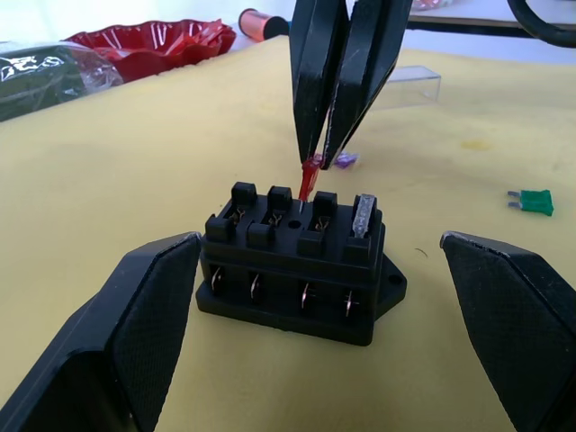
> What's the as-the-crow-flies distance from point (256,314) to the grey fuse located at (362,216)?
Roughly 0.05 meters in a straight line.
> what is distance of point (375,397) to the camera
It's 0.11 meters away.
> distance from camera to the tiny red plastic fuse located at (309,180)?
Approximately 0.14 meters.
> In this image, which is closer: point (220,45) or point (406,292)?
Looks like point (406,292).
